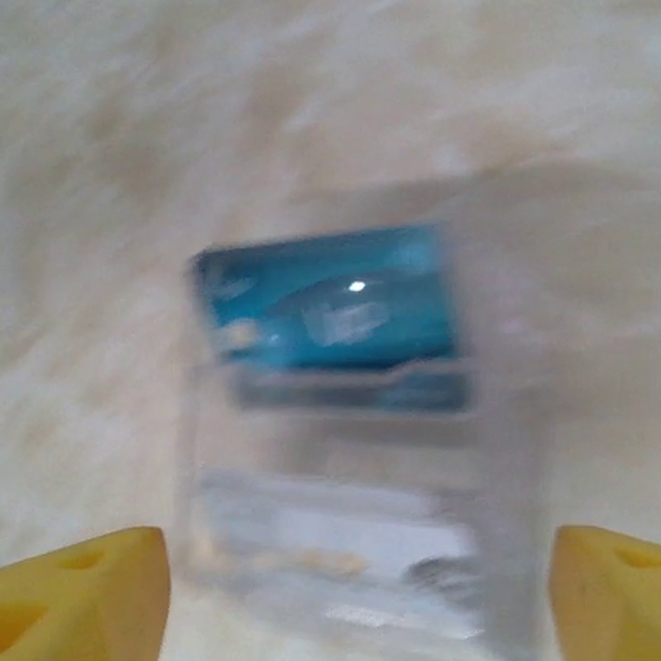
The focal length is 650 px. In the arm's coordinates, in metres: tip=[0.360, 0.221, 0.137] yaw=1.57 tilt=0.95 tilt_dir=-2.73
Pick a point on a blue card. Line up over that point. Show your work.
Blue card: pixel (332, 300)
Going straight down, the gripper lands at: (565, 568)
Gap right in the image ~ -0.045 m
Gap up in the image ~ 0.075 m
Image right, in the arm's axes = (cos(yaw), sin(yaw)) = (cos(1.57), sin(1.57)) = (0.001, 1.000)
Image up, in the arm's axes = (-sin(yaw), cos(yaw)) = (-1.000, 0.001)
Move = gap right * image right + gap up * image up = -0.045 * (0.001, 1.000) + 0.075 * (-1.000, 0.001) = (-0.075, -0.045) m
Goal = tip + move = (0.360, 0.221) + (-0.075, -0.045) = (0.285, 0.176) m
Length of the move = sqrt((-0.075)**2 + (-0.045)**2) = 0.087 m
Lined up before the move (within 0.02 m)? 0.087 >= 0.02, so no
